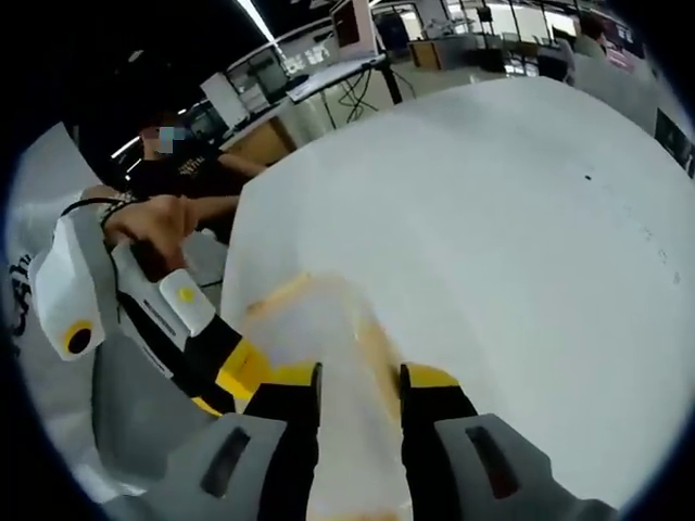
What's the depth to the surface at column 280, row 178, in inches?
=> 18.6 in
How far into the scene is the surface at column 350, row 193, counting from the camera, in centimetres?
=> 33.2 cm
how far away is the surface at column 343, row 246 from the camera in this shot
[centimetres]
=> 27.4 cm
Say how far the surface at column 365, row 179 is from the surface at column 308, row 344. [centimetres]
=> 25.1 cm
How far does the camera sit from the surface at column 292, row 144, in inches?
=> 68.5 in
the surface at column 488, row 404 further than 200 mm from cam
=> No
